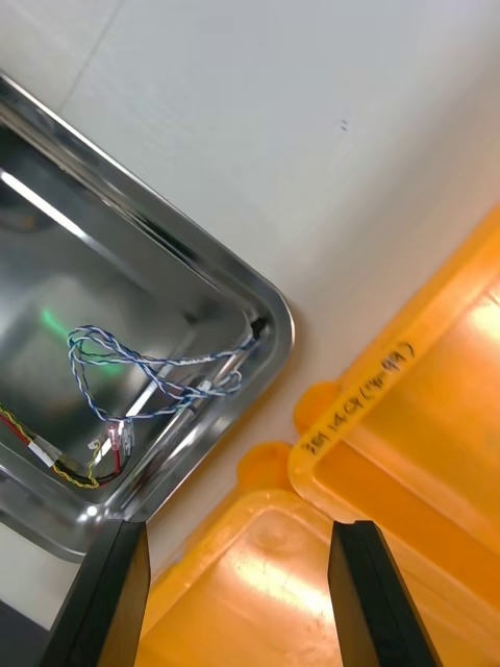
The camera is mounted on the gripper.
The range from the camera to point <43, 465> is 0.313 metres.
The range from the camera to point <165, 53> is 0.233 metres.
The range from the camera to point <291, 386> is 0.283 metres.
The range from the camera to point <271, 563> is 0.323 metres.
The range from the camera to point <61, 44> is 0.236 metres.
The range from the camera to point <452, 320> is 0.195 metres.
